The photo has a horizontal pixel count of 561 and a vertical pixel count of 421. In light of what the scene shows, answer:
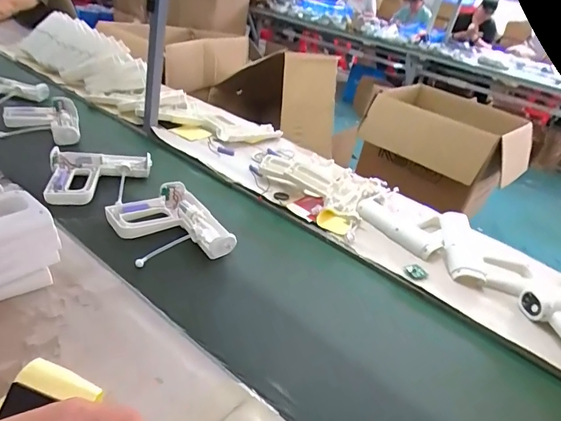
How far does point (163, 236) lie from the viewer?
77.3 centimetres

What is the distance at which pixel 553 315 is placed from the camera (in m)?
0.778

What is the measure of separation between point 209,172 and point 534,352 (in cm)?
78.2

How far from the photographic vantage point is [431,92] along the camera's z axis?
6.174ft

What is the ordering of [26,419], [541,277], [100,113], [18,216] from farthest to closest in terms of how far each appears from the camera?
[100,113] → [541,277] → [18,216] → [26,419]

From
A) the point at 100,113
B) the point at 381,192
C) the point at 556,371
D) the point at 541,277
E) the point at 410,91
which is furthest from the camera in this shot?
the point at 410,91

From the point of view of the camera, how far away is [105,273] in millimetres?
661

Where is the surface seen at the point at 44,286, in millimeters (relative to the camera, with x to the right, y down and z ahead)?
(-363, 117, 612)

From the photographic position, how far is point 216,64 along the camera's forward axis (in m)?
2.032

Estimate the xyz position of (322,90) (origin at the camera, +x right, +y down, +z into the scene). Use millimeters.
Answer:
(162, -462, 1599)

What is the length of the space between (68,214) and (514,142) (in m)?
1.449

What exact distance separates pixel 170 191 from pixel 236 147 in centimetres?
34.6

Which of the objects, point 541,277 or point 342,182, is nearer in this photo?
point 541,277

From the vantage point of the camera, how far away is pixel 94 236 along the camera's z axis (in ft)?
2.495

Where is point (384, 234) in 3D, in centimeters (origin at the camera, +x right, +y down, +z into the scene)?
(23.4, 5.5, 94.3)

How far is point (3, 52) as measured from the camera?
1578 mm

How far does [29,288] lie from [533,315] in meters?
0.875

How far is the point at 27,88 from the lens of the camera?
122.4 centimetres

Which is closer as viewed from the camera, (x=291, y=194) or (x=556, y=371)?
(x=556, y=371)

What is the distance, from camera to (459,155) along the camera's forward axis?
4.888 feet

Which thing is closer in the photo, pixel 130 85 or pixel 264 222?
pixel 264 222

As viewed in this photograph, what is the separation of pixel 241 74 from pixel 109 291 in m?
1.536

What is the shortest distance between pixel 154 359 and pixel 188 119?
88.2cm
